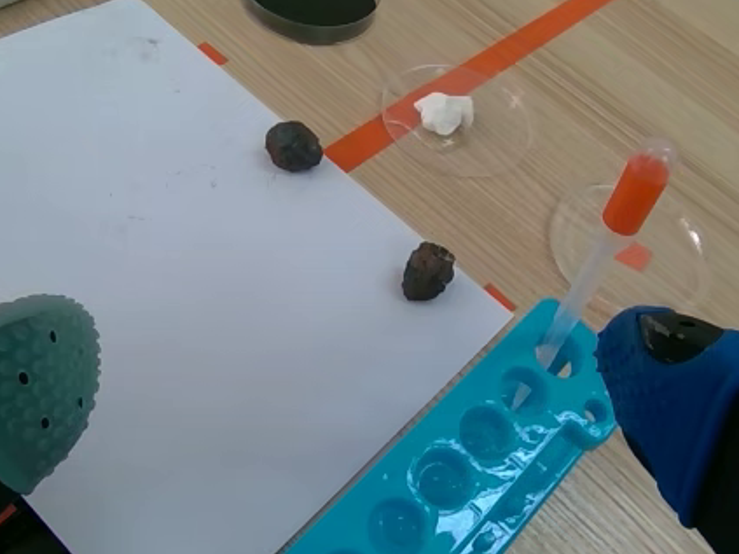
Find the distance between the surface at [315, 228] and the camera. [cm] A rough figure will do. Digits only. 35
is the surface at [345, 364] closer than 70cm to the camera Yes
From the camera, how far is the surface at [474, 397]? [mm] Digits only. 232
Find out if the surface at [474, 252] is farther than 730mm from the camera No
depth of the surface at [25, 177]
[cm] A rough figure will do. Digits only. 34
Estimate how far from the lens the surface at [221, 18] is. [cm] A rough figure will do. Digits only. 43
